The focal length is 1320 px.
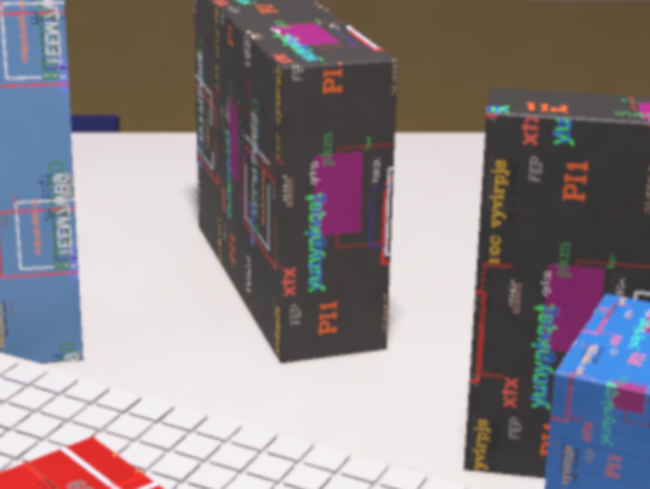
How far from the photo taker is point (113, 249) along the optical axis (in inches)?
34.07

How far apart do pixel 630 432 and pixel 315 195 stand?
0.295 metres

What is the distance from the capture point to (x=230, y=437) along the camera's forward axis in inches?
24.50

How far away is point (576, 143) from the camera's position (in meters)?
0.557

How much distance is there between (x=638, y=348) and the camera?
44.8cm

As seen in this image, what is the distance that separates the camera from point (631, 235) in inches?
22.39

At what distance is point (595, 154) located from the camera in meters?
0.557

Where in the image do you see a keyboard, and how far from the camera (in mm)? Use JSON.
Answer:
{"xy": [233, 472], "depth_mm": 592}

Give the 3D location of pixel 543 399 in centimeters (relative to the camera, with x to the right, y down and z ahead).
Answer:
(10.0, 7.1, 60.5)

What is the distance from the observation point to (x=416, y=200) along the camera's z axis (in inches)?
37.70

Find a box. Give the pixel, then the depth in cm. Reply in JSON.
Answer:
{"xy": [572, 244], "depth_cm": 57.5}

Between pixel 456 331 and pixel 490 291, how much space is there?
177 mm

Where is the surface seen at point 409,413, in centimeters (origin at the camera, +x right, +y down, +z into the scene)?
(4.3, 8.6, 67.6)

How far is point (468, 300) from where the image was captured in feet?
2.634
